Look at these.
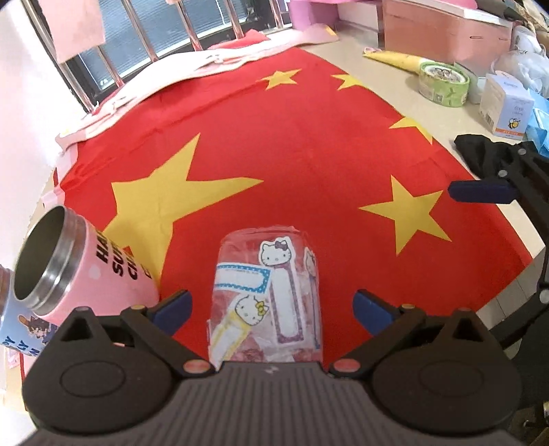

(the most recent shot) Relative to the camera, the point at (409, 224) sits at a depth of 19.3 centimeters.
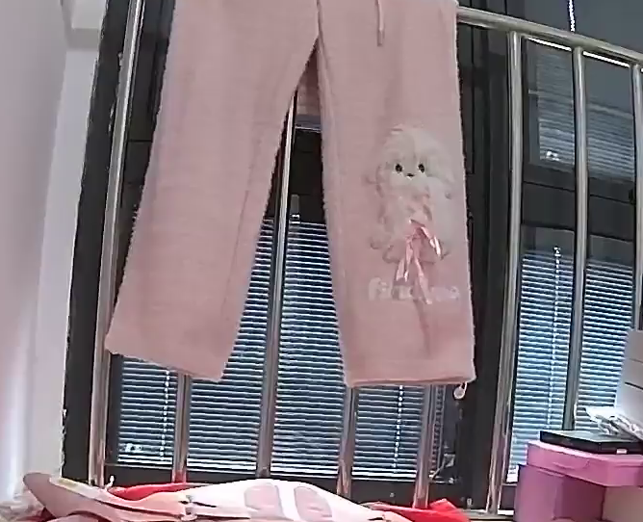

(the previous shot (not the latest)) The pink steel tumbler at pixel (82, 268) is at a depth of 12.3 centimeters.
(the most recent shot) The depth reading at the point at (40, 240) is 116.5 centimeters.
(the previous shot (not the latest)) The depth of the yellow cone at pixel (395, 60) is 34.6 centimeters.
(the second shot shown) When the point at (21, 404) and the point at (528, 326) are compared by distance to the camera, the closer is the point at (21, 404).
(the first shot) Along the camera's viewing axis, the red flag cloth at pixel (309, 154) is 26.3 centimeters out.
